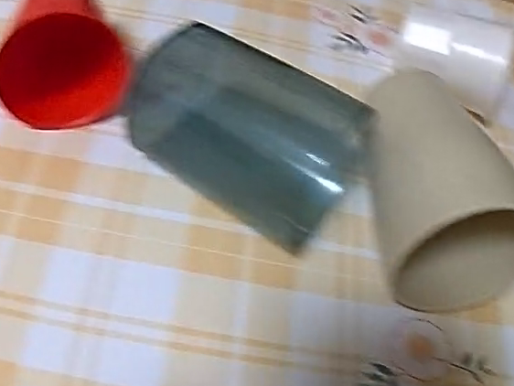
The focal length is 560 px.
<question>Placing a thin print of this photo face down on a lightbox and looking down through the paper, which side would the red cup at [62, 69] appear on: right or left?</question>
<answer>right</answer>
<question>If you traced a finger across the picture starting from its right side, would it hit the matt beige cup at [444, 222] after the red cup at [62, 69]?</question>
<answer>no</answer>
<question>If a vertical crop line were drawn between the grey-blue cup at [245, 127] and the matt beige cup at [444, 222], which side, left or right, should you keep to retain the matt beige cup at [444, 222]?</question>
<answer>right</answer>
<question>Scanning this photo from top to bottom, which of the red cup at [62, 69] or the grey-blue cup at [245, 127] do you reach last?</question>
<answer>the grey-blue cup</answer>
